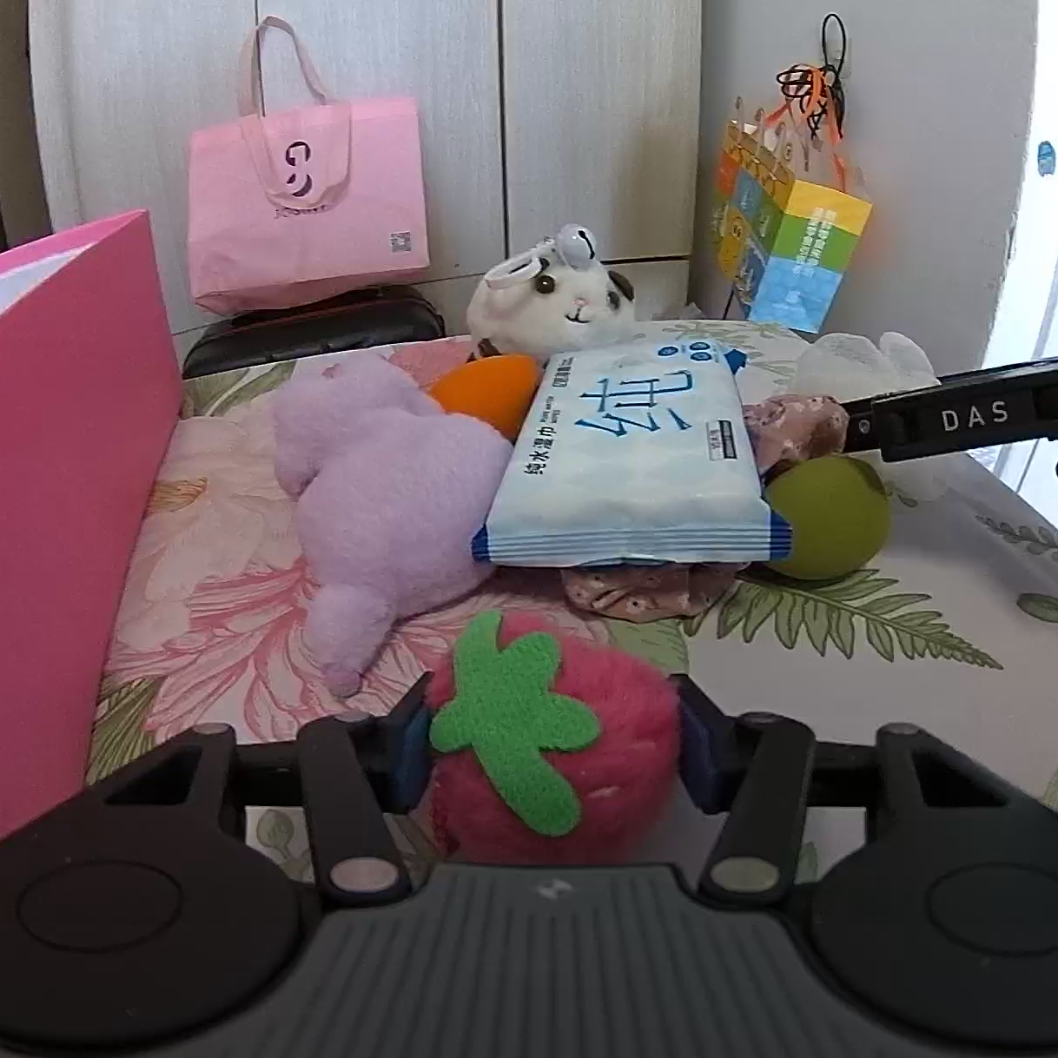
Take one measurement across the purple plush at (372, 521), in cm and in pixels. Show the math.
Actual size ~ 5.9 cm
Endpoints: (296, 535), (491, 502)
Size in the image = sqrt((491 - 296)**2 + (535 - 502)**2) = 198 px
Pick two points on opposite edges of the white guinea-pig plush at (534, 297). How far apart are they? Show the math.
Actual size ~ 7.5 cm
Endpoints: (466, 313), (625, 276)
Size in the image = sqrt((625 - 466)**2 + (313 - 276)**2) = 163 px
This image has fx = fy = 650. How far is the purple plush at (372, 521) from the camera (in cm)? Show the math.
Depth = focal length * actual size / size in the image = 650 * 5.9 / 198 = 19.4 cm
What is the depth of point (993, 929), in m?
0.04
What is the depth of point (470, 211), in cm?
89.5
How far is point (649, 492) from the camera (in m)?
0.17
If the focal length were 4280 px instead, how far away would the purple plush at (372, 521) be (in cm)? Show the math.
Depth = focal length * actual size / size in the image = 4280 * 5.9 / 198 = 127.5 cm
